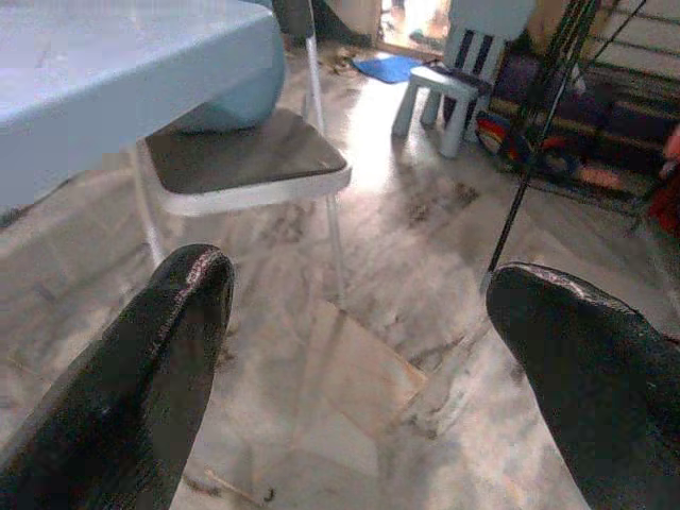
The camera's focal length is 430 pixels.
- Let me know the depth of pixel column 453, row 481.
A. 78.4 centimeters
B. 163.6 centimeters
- A. 78.4 centimeters
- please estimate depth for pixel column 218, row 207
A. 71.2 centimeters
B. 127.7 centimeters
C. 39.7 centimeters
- A. 71.2 centimeters
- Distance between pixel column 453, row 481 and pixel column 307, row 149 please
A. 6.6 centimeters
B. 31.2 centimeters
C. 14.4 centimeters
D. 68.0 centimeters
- D. 68.0 centimeters
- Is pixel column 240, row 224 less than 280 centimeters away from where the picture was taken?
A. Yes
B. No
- A. Yes
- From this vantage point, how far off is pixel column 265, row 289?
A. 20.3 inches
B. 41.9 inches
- B. 41.9 inches
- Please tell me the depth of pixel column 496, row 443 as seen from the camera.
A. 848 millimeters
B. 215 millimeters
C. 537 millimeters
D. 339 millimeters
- A. 848 millimeters
